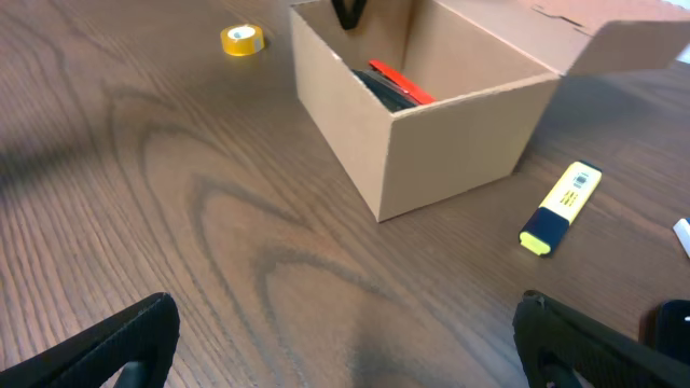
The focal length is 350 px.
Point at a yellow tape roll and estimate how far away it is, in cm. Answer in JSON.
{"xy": [240, 37], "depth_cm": 45.0}
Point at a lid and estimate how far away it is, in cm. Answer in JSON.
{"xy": [611, 49], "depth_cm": 25.3}
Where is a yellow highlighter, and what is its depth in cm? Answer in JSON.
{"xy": [544, 230], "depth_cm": 25.4}
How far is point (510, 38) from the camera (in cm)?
27.8
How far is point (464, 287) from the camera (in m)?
0.240
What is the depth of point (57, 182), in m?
0.302
